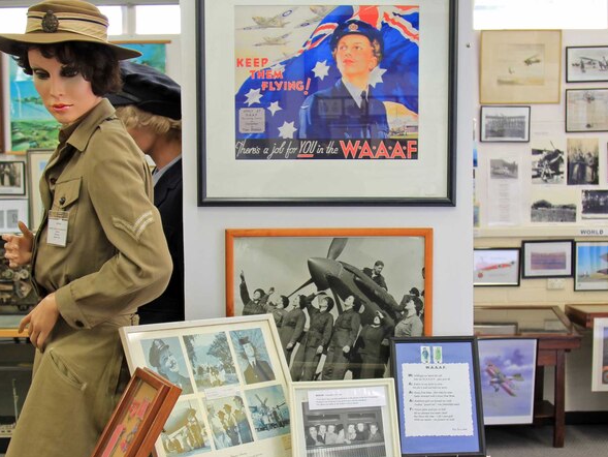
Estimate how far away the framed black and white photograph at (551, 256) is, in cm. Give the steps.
Edge pixels: (521, 259), (572, 259)
Physical size: about 35.9 cm
Size in pixels = 572 - 521 = 51 px
Focal length: about 680 px
Distance = focal length * physical size / size in pixels = 680 * 35.9 / 51 = 478.7 cm
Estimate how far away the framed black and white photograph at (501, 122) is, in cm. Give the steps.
Edge pixels: (479, 123), (530, 123)
Physical size: about 35.5 cm
Size in pixels = 530 - 479 = 51 px
Distance = focal length * physical size / size in pixels = 680 * 35.5 / 51 = 473.3 cm
